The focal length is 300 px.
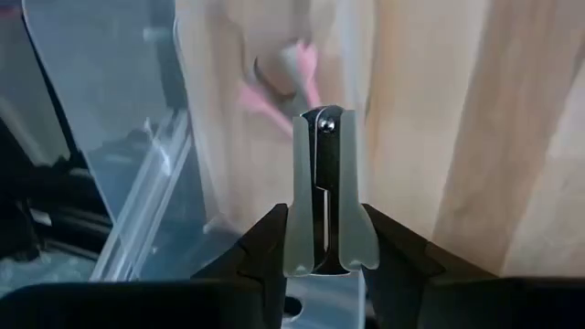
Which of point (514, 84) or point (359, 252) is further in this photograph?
point (514, 84)

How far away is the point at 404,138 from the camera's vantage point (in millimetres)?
182

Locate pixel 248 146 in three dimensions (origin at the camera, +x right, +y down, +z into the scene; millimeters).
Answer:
(-37, -14, 217)

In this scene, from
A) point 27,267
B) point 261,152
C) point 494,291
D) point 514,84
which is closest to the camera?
point 494,291

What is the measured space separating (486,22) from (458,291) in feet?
0.48

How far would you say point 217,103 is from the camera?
21.1 cm

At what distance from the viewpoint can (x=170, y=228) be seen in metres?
0.23

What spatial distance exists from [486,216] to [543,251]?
3.9cm

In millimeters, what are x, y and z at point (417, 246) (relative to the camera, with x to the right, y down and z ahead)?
(29, 20, 73)

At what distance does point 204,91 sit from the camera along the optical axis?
0.21 meters

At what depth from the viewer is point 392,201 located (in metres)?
0.20

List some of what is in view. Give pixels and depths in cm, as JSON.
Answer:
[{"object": "stapler remover", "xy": [322, 197], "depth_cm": 10.2}]

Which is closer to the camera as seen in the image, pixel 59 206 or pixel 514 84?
pixel 514 84

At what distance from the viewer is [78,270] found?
346mm

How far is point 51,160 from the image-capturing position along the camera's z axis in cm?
32.6

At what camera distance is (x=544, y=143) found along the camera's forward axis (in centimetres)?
15.8

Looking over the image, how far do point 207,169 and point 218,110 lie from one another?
0.05 metres
